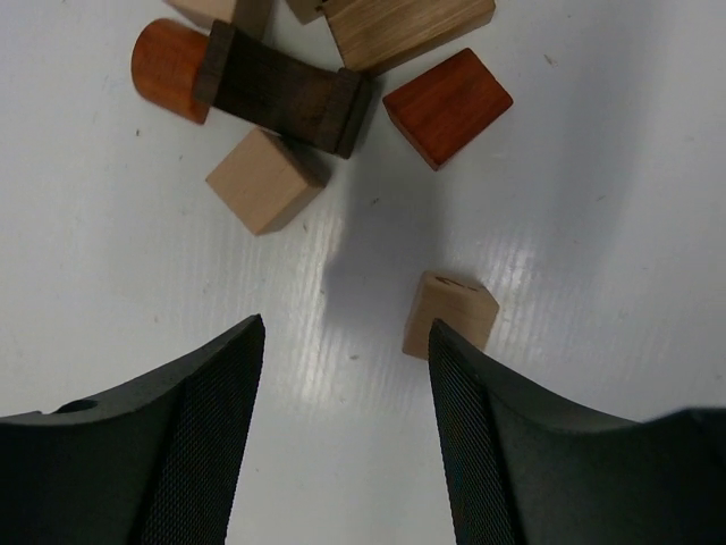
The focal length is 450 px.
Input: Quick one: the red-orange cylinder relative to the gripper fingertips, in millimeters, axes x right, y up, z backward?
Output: (-72, 101, -26)
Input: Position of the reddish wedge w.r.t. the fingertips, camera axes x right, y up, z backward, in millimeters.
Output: (37, 77, -8)
